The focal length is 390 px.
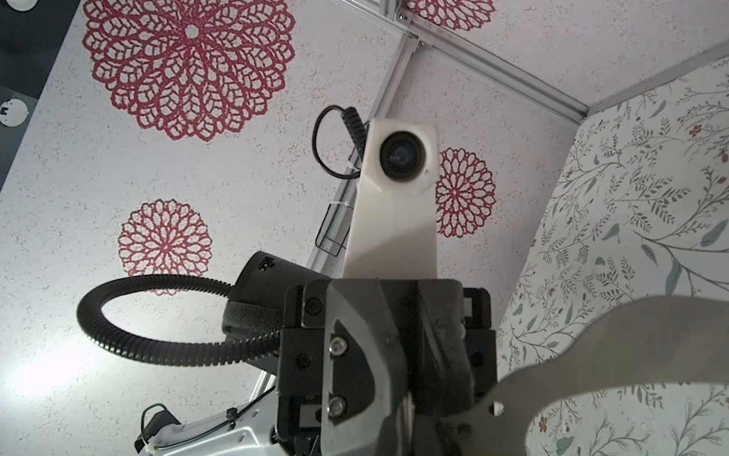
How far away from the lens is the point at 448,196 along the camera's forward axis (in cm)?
76.2

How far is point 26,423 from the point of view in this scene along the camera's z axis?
79.4 cm

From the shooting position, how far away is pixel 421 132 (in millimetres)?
174

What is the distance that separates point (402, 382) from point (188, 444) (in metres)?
0.306

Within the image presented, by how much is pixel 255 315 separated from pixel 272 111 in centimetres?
58.2

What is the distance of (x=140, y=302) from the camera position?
780mm

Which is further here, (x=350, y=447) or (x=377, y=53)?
(x=377, y=53)

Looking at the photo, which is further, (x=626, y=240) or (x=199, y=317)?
(x=199, y=317)

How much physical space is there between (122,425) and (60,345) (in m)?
0.179

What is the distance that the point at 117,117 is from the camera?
2.523 feet

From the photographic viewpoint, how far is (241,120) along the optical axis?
764 mm

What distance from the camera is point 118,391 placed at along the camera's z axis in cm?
78.8

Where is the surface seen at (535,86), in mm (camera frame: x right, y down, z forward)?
(341, -262, 719)

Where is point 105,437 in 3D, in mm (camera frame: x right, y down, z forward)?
(-478, 368, 793)

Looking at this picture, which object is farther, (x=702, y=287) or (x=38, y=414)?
(x=38, y=414)

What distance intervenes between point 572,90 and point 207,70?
2.288ft

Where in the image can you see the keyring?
(697, 344)

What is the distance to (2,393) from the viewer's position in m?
0.793
